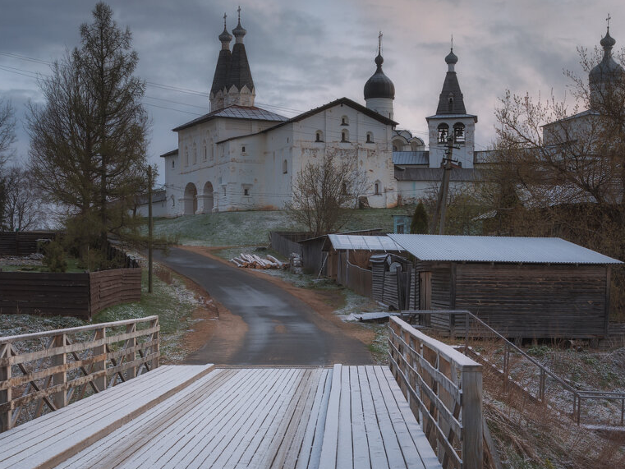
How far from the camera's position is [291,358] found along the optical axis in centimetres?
1919

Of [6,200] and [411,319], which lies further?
[6,200]

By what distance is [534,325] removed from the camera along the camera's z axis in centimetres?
2504

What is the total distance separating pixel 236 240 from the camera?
201ft

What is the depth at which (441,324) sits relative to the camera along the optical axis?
24.5m

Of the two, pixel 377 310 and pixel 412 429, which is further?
pixel 377 310

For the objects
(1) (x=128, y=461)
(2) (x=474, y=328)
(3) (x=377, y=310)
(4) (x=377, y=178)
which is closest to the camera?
(1) (x=128, y=461)

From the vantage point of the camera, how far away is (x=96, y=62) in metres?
31.6

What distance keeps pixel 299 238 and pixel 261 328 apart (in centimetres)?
2617

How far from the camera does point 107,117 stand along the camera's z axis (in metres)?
30.9

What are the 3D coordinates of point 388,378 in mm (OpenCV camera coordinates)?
(1138, 2150, 11852)

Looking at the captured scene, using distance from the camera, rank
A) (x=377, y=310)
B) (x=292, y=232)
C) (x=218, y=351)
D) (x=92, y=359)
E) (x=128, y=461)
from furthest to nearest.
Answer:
(x=292, y=232)
(x=377, y=310)
(x=218, y=351)
(x=92, y=359)
(x=128, y=461)

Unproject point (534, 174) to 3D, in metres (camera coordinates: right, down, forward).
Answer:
(9.12, -2.48, 32.53)

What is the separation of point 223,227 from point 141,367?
2083 inches

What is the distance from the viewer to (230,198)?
79213 millimetres

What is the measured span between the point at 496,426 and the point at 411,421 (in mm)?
3046

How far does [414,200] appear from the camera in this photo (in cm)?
7823

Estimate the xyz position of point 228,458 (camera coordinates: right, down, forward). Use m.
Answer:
(-0.74, 1.97, 6.91)

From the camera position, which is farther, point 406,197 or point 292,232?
point 406,197

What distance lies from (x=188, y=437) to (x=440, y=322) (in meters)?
17.6

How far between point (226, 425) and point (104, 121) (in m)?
24.6

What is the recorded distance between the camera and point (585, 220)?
31714 millimetres

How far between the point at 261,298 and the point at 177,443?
25.2m
